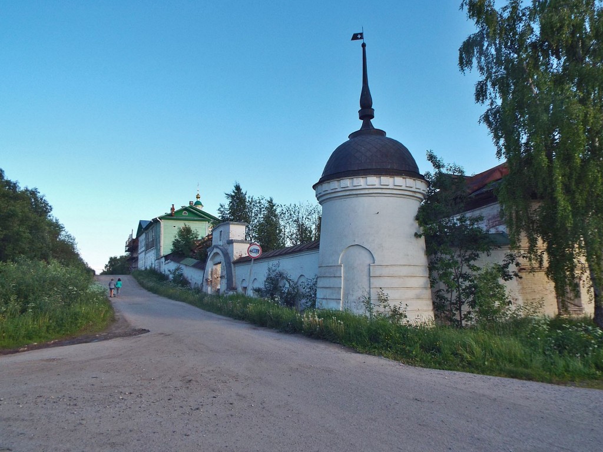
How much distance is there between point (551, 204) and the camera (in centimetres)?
888

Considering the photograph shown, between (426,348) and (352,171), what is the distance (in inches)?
200

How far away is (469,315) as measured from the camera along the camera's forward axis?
10469 millimetres

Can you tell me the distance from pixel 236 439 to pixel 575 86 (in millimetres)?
9511

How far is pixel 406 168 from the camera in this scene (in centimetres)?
1093

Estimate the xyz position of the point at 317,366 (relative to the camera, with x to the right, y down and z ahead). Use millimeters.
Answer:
(245, 2208, 6492)

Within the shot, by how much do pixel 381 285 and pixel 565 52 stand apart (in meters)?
6.75

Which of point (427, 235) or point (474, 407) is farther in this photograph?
point (427, 235)

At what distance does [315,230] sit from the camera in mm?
31094

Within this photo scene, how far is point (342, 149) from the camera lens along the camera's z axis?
11.5m

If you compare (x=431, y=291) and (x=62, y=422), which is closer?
(x=62, y=422)

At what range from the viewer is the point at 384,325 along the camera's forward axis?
818cm

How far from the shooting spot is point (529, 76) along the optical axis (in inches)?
365

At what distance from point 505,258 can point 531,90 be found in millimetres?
4291

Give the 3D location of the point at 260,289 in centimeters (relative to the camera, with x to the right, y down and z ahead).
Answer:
(-167, 258, 1684)

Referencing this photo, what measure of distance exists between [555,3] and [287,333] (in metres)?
9.54

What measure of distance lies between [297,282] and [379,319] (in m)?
6.08

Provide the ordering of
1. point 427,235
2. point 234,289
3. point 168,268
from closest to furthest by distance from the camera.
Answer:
point 427,235
point 234,289
point 168,268

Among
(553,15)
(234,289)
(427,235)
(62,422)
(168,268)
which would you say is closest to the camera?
(62,422)

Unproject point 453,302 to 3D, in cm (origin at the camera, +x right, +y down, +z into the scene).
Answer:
(397, 201, 1078)

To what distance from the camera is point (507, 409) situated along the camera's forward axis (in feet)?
14.8

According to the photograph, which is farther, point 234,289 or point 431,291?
point 234,289

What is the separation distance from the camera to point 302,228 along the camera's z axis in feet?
102
